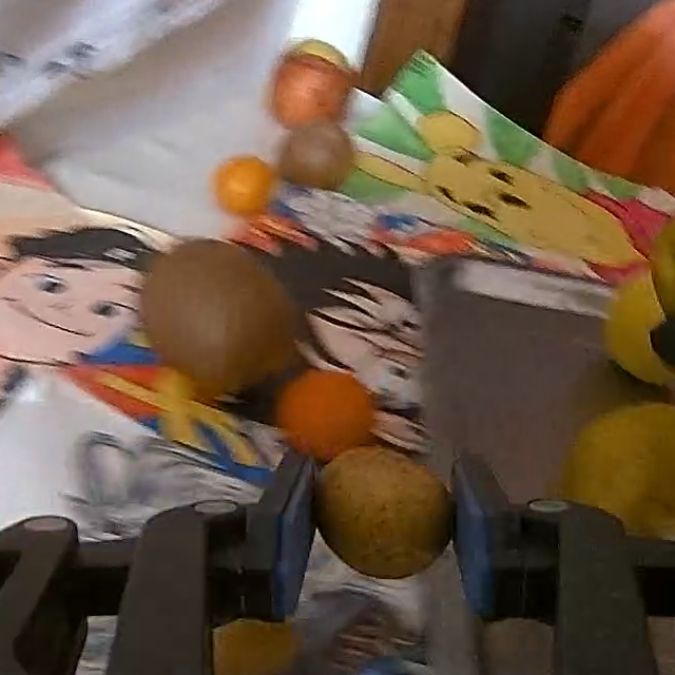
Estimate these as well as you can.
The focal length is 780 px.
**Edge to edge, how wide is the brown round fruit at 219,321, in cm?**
5.1 centimeters.

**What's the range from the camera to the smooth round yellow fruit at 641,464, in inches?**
9.1 inches.

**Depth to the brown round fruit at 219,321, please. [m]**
0.262 meters.

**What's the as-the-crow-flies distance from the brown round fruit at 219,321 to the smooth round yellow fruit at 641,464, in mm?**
147 millimeters.

